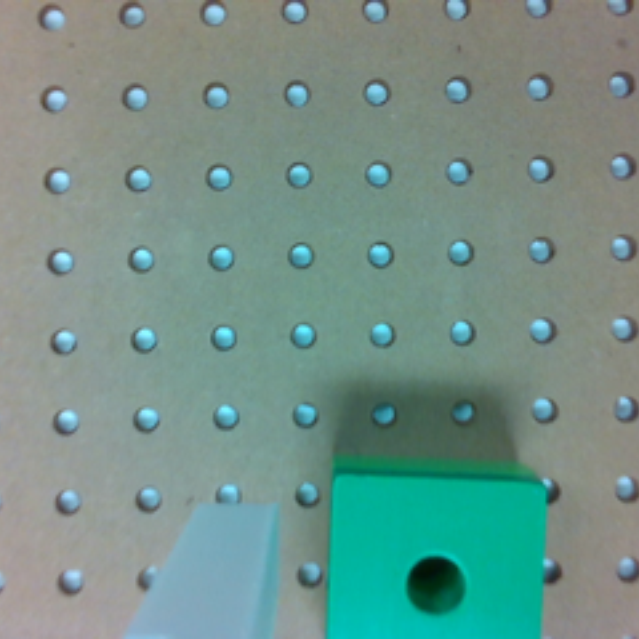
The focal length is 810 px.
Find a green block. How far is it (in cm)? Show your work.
Location: (437, 547)
Opposite edges: (332, 547), (544, 554)
Size in pixels = √((544 − 332)² + (554 − 547)²) = 212 px
Actual size ≈ 5.9 cm
Depth = focal length × actual size / size in pixels = 810 × 5.9 / 212 = 22.5 cm
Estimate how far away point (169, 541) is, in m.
0.260
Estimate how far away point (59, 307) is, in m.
0.259
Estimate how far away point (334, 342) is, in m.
0.259
